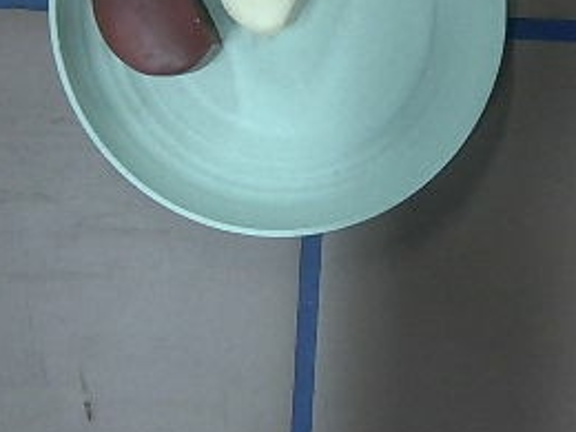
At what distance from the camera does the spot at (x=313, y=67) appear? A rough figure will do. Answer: 0.47 m.
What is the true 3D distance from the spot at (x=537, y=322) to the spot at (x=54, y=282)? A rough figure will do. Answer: 0.23 m.
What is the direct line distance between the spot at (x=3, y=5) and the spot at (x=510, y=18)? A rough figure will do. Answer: 0.23 m.
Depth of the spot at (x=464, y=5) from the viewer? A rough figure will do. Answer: 0.45 m.
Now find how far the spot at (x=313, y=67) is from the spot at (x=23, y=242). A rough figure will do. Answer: 0.16 m.
